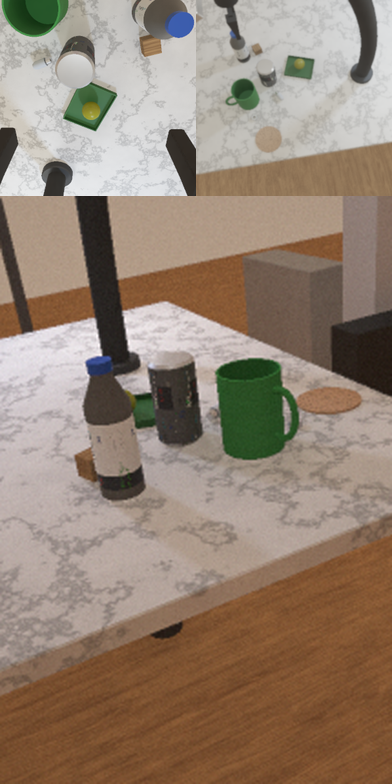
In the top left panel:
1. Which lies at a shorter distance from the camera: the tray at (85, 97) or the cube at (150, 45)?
cube
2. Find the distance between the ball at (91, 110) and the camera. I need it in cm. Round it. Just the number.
46
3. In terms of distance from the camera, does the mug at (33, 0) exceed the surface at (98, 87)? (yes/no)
no
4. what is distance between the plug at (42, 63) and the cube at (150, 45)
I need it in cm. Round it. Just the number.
22
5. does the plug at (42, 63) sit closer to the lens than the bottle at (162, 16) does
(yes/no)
no
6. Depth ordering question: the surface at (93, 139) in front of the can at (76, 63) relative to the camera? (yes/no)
no
